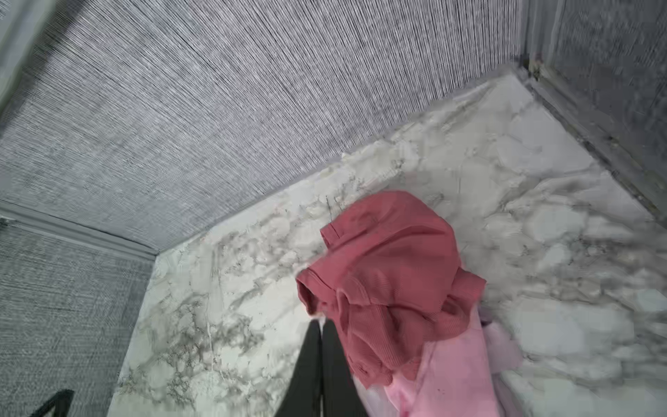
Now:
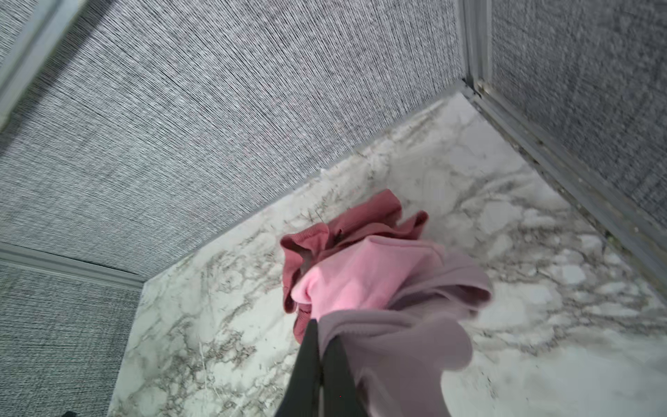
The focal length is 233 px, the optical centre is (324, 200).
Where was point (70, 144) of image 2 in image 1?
[81, 109]
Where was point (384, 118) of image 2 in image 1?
[418, 100]
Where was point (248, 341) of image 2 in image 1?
[256, 328]
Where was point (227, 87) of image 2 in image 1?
[247, 55]
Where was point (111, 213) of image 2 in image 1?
[124, 185]
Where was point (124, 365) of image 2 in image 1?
[135, 335]
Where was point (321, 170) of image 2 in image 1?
[342, 155]
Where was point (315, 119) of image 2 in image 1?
[340, 96]
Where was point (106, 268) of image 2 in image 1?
[120, 239]
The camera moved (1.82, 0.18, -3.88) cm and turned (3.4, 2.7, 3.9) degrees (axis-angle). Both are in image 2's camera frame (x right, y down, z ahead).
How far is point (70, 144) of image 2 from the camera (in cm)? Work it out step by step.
In image 1: (81, 109)
Lens distortion: small
With the camera's turn undone = (81, 109) rotated by (-3.4, -2.7, -3.9) degrees = (57, 138)
Disparity in x = 57 - 70 = -13 px
Pixels from centre = 57 - 324 = -267 px
Depth = (focal length * move right - pixels from centre * move ahead) / disparity = (233 * 1.82 - (-267) * (-3.88)) / (-13) = (424.06 - 1035.96) / (-13) = -611.9 / (-13) = 47.1 cm
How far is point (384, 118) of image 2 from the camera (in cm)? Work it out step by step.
In image 1: (418, 100)
Lens distortion: small
With the camera's turn undone = (418, 100) rotated by (-3.4, -2.7, -3.9) degrees = (397, 112)
Disparity in x = 397 - 384 = 13 px
Pixels from centre = 397 - 324 = 73 px
Depth = (focal length * move right - pixels from centre * move ahead) / disparity = (233 * 1.82 - 73 * (-3.88)) / 13 = (424.06 - (-283.24)) / 13 = 707.3 / 13 = 54.4 cm
